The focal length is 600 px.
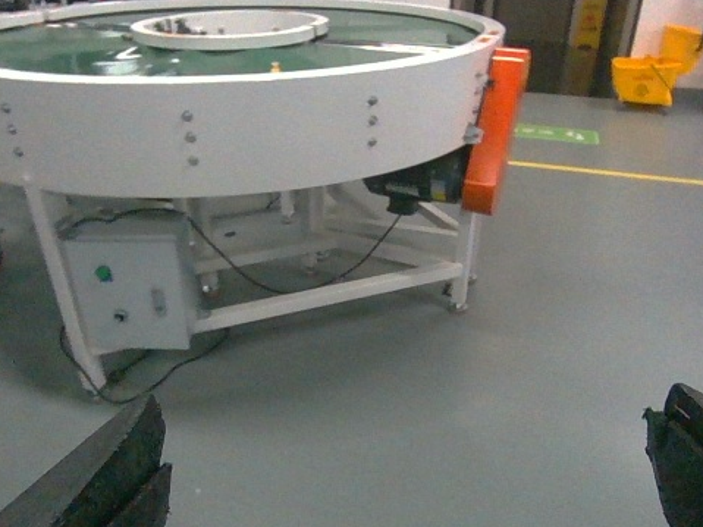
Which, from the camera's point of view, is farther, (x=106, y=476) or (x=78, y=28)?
(x=78, y=28)

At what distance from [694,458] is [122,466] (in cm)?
8.3

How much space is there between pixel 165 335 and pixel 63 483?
4.859 feet

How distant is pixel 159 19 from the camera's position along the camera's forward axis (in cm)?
194.5

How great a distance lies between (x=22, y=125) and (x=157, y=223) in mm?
343

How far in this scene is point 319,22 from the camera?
1854mm

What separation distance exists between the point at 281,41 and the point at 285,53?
10.2 cm

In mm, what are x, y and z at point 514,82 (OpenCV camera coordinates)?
(411, -457, 1505)

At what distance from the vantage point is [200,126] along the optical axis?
1.169 m

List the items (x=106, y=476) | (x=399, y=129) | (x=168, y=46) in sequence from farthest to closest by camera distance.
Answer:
(x=168, y=46), (x=399, y=129), (x=106, y=476)

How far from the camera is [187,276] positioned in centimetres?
148.0

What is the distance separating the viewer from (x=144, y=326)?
1469mm

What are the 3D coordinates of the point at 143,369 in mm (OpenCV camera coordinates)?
(-590, 301, 1677)

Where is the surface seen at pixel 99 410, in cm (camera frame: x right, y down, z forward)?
(-64.8, 37.9, 151.8)

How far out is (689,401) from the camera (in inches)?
4.01

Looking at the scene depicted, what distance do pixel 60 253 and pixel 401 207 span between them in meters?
0.892

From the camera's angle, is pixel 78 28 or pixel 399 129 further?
pixel 78 28

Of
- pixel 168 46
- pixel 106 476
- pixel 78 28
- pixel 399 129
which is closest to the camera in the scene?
pixel 106 476

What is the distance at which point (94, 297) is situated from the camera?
142.0cm

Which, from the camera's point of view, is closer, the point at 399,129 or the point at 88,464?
the point at 88,464

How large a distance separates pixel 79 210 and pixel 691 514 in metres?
1.530

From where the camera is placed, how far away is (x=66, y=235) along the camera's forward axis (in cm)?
136.9

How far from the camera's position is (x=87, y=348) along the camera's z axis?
1.499 meters
